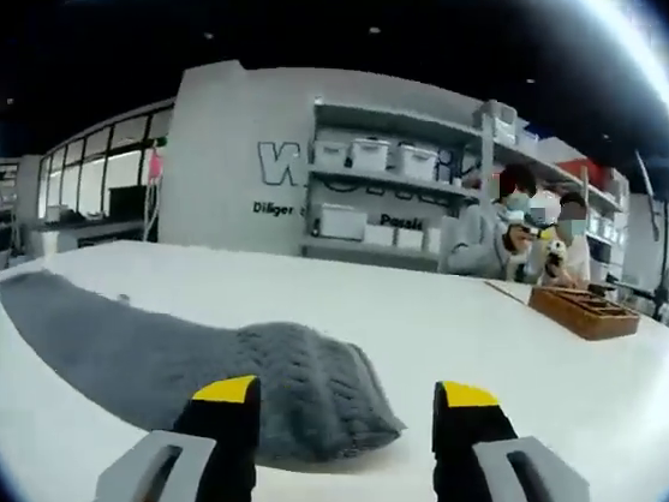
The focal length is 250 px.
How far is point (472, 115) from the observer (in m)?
2.194

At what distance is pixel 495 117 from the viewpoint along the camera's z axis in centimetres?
180.5

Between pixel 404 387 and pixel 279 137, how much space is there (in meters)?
2.641

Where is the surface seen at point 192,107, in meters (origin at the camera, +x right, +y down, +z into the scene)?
(-1.592, -1.649, 2.208)

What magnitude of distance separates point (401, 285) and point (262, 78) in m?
2.795

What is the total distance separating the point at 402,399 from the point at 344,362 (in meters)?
0.068

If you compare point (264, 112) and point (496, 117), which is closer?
point (496, 117)

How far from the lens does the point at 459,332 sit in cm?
36.3

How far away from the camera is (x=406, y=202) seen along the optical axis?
8.192ft

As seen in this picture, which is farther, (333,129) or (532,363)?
(333,129)

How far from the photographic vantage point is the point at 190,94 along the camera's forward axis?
2166 mm

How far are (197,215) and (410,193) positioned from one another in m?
2.259

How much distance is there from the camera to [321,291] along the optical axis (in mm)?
519

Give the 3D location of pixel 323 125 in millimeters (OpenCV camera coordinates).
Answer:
(-110, -1262, 2330)

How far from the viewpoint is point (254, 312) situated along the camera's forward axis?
366mm

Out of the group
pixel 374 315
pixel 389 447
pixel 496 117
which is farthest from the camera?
pixel 496 117

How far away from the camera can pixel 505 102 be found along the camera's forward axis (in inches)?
86.48

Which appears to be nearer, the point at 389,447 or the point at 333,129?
the point at 389,447

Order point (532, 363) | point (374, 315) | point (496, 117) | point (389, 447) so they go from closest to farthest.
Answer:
point (389, 447), point (532, 363), point (374, 315), point (496, 117)

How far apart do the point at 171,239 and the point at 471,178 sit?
338.1 centimetres

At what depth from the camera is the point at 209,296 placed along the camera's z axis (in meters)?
0.407

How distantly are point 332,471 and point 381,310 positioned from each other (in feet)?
1.106

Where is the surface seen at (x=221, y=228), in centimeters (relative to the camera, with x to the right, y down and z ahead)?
(-120.3, -25.0, 252.4)
